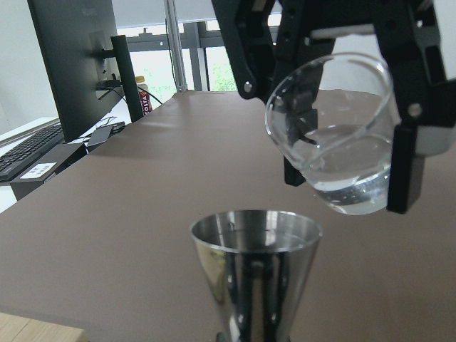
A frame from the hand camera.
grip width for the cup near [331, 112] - 2 inches
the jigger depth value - 4 inches
